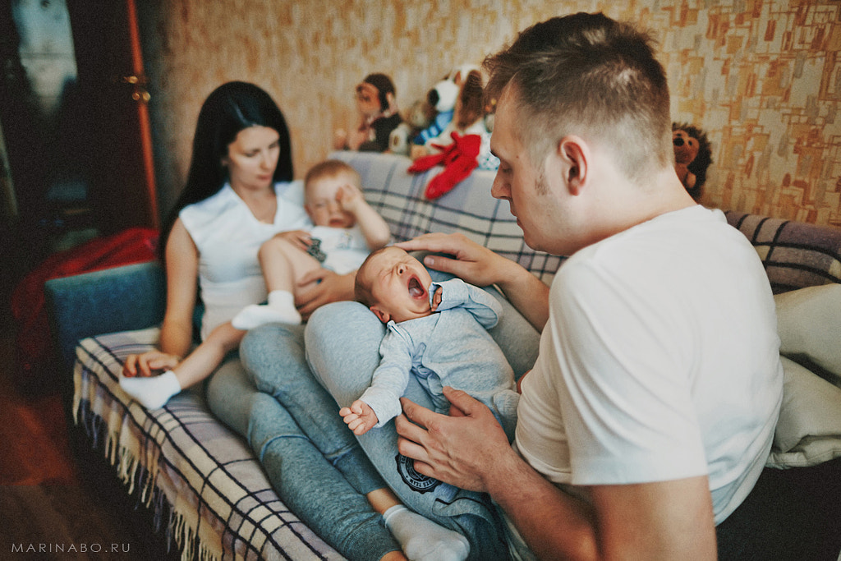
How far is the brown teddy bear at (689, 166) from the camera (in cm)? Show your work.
Endpoints: (690, 125), (697, 201)
Real span ≈ 19.4 cm
Apparent span = √((697 − 690)² + (201 − 125)²) = 76 px
Focal length ≈ 500 px
Distance = focal length × real span ÷ apparent span = 500 × 19.4 ÷ 76 = 127.6 cm
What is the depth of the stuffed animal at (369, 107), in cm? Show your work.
Endpoints: (386, 74), (352, 150)
Real span ≈ 35.0 cm
Apparent span = √((386 − 352)² + (150 − 74)²) = 83 px
Distance = focal length × real span ÷ apparent span = 500 × 35.0 ÷ 83 = 210.8 cm
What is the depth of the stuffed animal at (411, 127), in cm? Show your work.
Endpoints: (425, 100), (391, 153)
Real span ≈ 26.1 cm
Apparent span = √((425 − 391)² + (153 − 100)²) = 63 px
Distance = focal length × real span ÷ apparent span = 500 × 26.1 ÷ 63 = 207.1 cm
